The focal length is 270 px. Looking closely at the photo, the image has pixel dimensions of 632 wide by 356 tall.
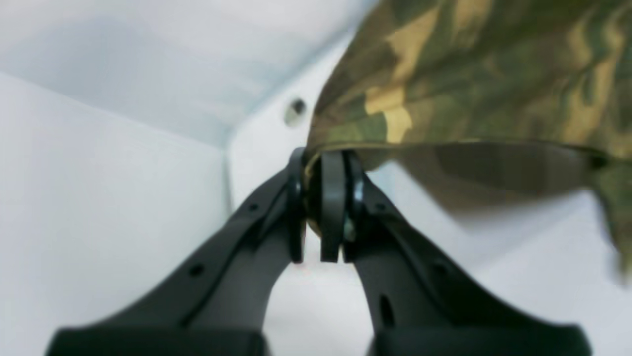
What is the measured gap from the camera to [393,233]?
73 mm

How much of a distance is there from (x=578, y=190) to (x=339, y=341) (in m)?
0.33

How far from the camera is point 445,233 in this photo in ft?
0.98

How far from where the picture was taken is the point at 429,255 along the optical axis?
0.07 m

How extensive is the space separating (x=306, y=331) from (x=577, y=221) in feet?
1.22

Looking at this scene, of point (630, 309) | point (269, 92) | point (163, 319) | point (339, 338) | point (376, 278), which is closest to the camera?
point (163, 319)

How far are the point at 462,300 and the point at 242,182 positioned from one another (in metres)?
0.63

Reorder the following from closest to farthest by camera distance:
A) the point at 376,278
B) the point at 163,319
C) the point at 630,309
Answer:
the point at 163,319, the point at 376,278, the point at 630,309

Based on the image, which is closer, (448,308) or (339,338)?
(448,308)

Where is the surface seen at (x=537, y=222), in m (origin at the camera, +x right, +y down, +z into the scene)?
(0.207, 0.040, 0.254)

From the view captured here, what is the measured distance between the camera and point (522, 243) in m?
0.26

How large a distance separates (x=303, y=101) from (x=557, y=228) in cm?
43.7

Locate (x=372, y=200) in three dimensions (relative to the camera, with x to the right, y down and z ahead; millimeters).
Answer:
(17, 7, 89)

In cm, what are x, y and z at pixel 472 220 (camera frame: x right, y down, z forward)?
(16.0, 4.2, 28.4)

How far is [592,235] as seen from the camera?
0.759 feet

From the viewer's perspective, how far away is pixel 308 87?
0.54 meters

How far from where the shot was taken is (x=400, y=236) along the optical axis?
73 mm

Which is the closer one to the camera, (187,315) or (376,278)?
(187,315)

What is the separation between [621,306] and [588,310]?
0.073 feet

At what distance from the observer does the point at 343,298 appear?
38.8 cm

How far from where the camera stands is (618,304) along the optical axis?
215mm

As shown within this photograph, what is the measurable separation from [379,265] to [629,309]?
0.28 meters

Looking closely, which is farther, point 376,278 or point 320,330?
point 320,330
